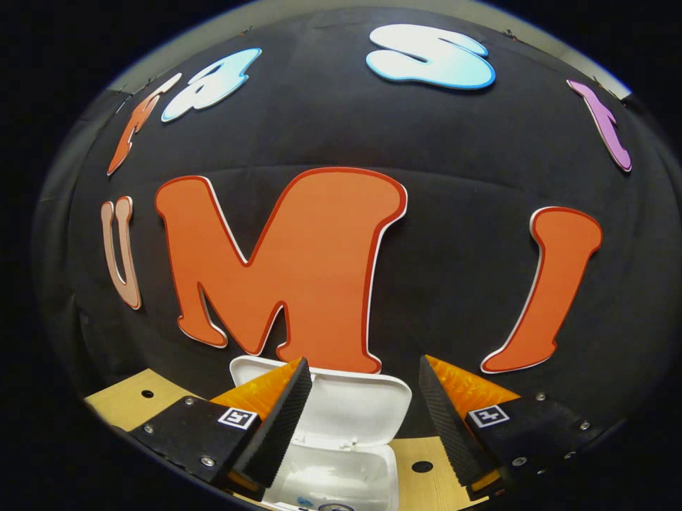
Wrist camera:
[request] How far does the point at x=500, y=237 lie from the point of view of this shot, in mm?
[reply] Approximately 200 mm
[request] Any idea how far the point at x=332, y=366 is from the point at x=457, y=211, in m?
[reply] Approximately 0.259 m
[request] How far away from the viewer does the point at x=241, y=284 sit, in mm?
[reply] Approximately 251 mm
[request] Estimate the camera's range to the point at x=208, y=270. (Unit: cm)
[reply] Approximately 25.4 cm
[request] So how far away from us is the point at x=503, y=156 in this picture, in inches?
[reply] Approximately 7.1 in
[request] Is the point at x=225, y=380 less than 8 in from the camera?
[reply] Nope
